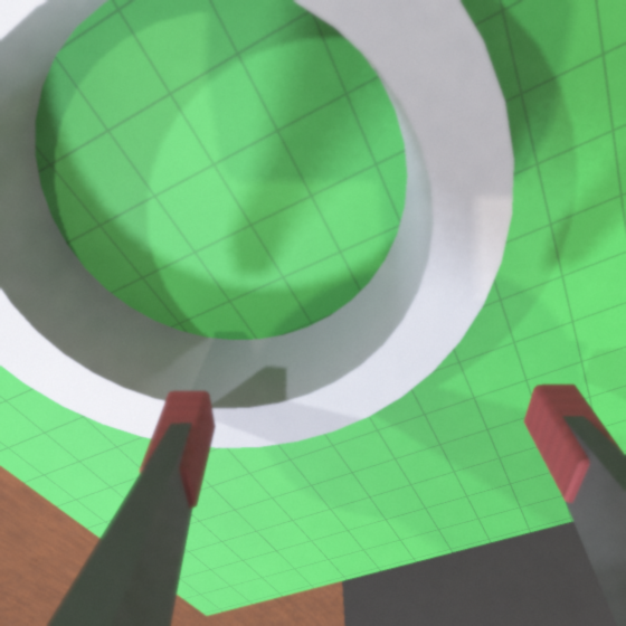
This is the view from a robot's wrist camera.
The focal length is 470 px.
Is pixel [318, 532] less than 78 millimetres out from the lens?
nope
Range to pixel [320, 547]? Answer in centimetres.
17.5
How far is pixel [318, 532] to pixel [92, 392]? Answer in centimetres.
10.7
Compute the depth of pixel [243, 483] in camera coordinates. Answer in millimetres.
153
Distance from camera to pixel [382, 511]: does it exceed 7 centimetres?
yep
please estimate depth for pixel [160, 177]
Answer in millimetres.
96
